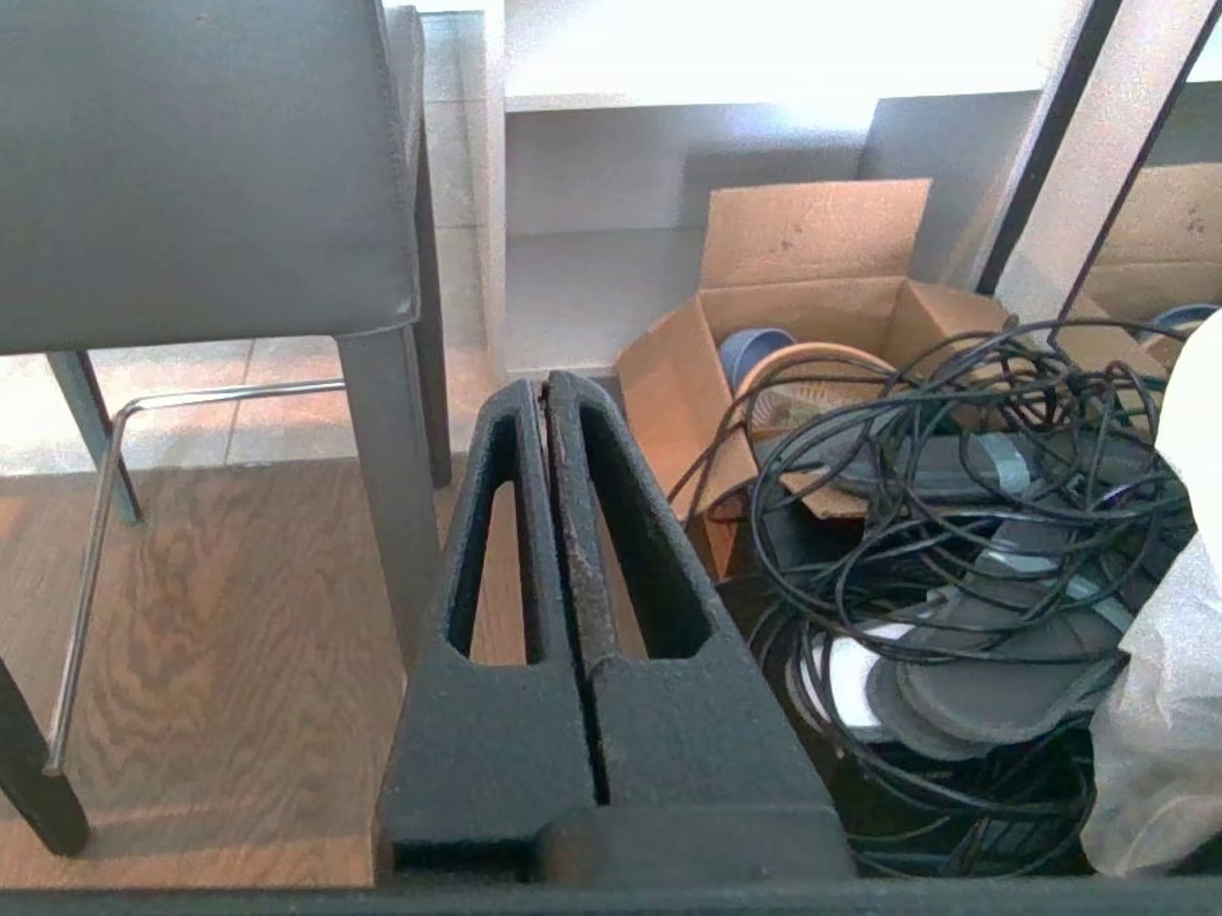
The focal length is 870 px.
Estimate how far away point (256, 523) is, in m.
1.059
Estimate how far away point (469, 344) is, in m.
1.309
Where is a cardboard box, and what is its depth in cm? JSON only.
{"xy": [807, 244], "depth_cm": 95.5}
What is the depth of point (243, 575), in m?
1.000
